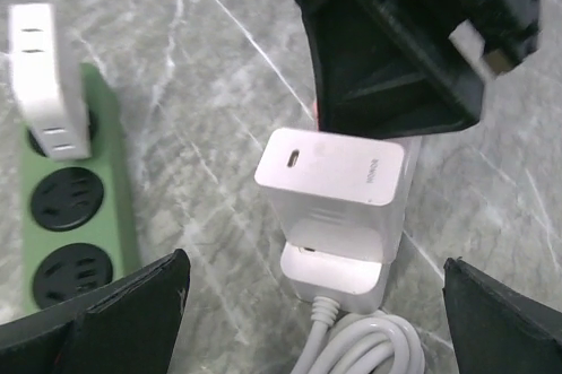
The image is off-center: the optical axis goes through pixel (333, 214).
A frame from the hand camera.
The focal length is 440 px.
Give three numbers, x, y, z, in mm: the position of the white adapter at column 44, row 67 relative to the camera, with axes x right, y up, z backward.
(-123, 63, -186)
Output the position of the green power strip relative to the camera: x, y, z in mm, axes x right, y up, z backward.
(-111, -8, -219)
